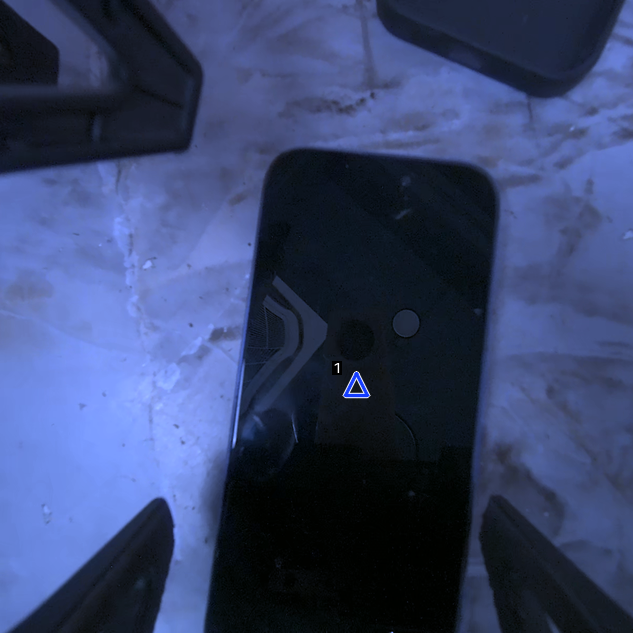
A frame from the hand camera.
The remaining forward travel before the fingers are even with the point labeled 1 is 21 mm.
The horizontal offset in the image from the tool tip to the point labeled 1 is 9 mm right.
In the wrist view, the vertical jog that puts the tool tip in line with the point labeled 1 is 24 mm up.
